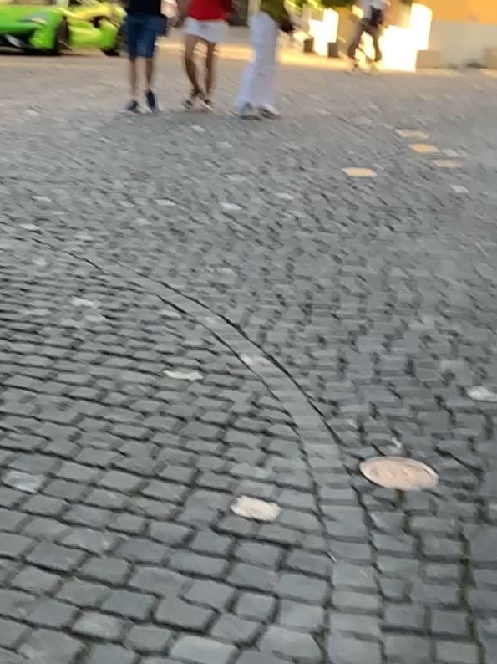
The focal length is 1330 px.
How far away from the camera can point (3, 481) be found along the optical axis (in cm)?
311

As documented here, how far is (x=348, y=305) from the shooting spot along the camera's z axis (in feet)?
16.0

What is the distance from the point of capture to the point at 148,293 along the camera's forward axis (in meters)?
4.89

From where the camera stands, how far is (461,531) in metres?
3.06

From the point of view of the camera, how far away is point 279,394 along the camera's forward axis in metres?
3.93

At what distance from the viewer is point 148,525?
2.97 meters

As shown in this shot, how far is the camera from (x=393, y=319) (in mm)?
4736

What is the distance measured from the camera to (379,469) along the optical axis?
3.35 metres

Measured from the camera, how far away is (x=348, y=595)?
2.75 meters
